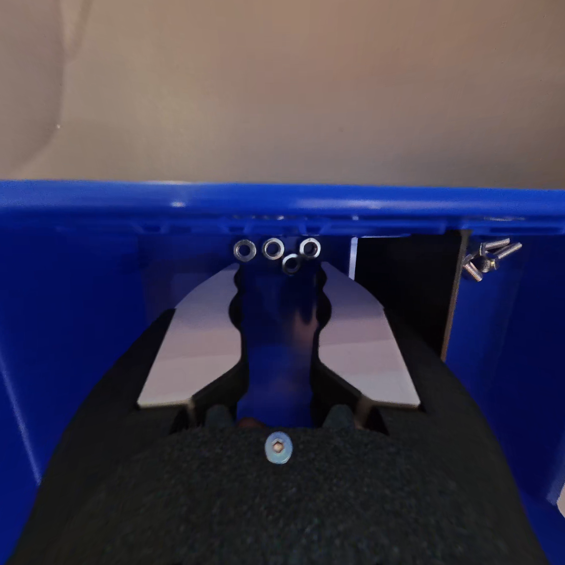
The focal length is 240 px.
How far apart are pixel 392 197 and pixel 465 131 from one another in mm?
156

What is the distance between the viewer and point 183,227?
6.6cm

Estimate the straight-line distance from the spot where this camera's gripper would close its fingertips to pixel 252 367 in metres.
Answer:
0.075

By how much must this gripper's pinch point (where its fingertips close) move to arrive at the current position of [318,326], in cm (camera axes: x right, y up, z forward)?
(2.6, -4.0, 2.0)

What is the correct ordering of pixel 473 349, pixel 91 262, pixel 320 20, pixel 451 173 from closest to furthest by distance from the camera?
pixel 91 262, pixel 320 20, pixel 451 173, pixel 473 349

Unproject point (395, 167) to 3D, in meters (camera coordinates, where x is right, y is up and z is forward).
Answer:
(0.070, 0.071, 0.147)

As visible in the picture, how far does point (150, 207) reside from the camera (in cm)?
4.5

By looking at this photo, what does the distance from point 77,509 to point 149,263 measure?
11.7 cm

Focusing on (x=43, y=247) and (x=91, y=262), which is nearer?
(x=43, y=247)

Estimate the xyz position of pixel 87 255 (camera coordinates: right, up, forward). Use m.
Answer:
(-0.081, 0.011, 0.099)

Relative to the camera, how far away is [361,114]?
0.451ft

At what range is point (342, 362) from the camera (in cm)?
7.1

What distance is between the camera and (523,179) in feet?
0.524

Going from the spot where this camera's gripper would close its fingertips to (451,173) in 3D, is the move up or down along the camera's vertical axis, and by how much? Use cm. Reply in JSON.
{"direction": "up", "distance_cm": 6.1}

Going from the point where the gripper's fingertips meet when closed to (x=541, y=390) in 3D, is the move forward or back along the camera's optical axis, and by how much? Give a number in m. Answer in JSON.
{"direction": "forward", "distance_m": 0.019}

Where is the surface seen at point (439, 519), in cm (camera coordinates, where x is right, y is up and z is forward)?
(2.7, -4.0, 4.0)

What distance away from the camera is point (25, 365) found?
77 mm

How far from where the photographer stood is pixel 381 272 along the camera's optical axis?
0.119 m

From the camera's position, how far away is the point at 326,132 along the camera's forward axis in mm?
138

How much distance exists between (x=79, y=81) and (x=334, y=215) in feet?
0.512

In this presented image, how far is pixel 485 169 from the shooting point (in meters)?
0.155

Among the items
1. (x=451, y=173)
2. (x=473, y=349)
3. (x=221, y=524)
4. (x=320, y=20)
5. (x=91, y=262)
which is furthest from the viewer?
(x=473, y=349)

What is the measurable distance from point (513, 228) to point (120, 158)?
175 millimetres

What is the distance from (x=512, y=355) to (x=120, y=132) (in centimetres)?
29.6

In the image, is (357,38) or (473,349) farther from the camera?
(473,349)

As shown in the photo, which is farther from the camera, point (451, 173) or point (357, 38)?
point (451, 173)

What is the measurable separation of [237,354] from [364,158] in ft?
0.446
